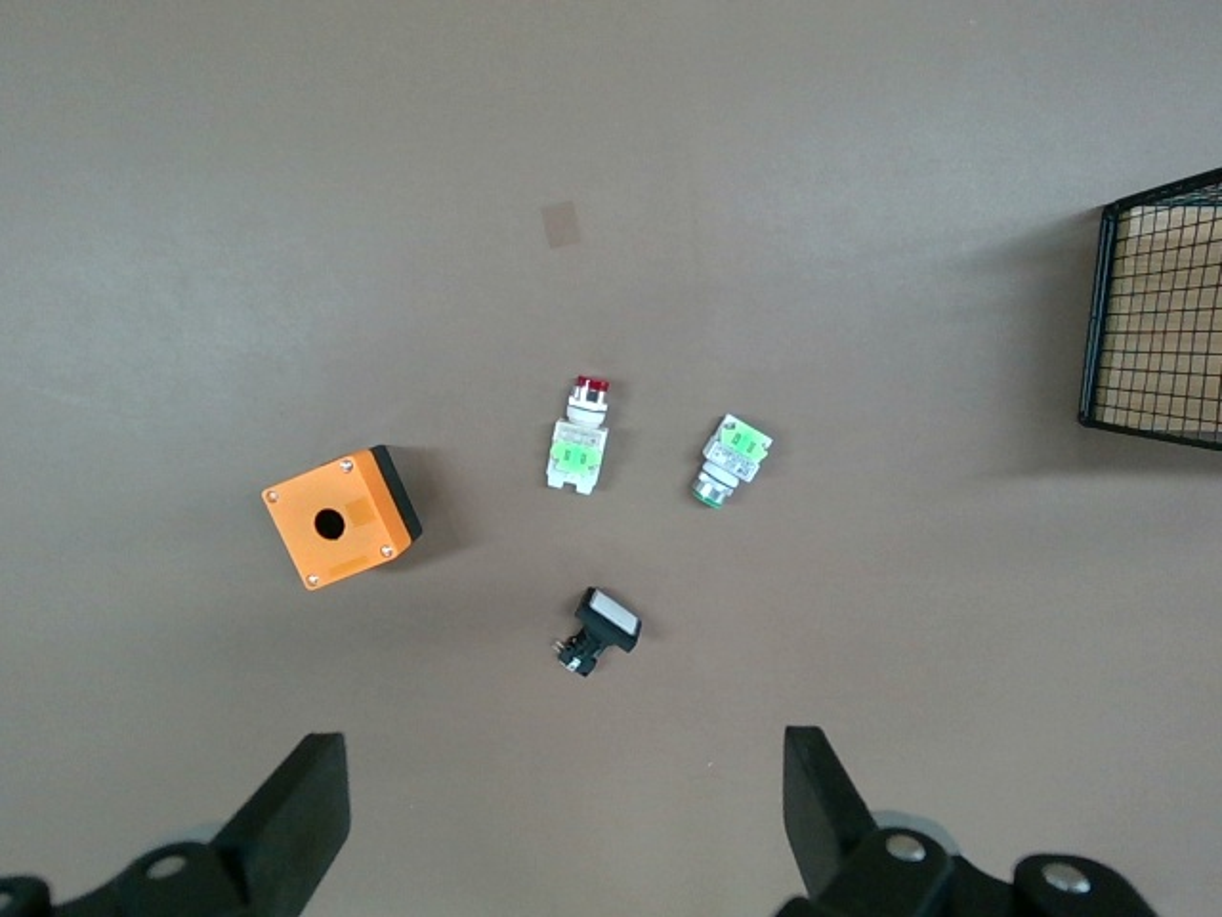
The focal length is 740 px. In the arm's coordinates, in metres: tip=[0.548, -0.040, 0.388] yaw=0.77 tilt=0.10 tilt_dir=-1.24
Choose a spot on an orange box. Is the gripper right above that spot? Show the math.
Orange box: at (346, 516)
Going straight down, the gripper lands at: (625, 456)
Gap right in the picture ≈ -0.188 m
Gap up in the picture ≈ -0.028 m
Picture right, in the arm's axes = (cos(yaw), sin(yaw)) = (cos(0.77), sin(0.77)) = (0.718, 0.696)
Picture up, in the arm's axes = (-sin(yaw), cos(yaw)) = (-0.696, 0.718)
Move = gap right × picture right + gap up × picture up = -0.188 × (0.718, 0.696) + (-0.028) × (-0.696, 0.718) = (-0.115, -0.151) m
New position = tip + move = (0.548, -0.040) + (-0.115, -0.151) = (0.433, -0.191) m
Length of the move = √((-0.115)² + (-0.151)²) = 0.190 m
Lined up (within 0.02 m)? 0.190 ≥ 0.02, so no
